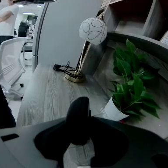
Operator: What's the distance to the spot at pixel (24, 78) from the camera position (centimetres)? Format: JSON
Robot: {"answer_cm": 111.3}
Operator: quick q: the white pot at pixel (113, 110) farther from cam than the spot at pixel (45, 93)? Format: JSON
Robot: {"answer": false}
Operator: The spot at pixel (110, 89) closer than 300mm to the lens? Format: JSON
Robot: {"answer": false}
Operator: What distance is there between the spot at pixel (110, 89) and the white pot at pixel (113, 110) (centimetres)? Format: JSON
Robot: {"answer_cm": 22.0}
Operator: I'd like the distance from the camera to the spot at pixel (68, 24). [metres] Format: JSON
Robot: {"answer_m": 0.516}
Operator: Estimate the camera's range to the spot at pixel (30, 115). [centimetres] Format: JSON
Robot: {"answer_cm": 17.0}
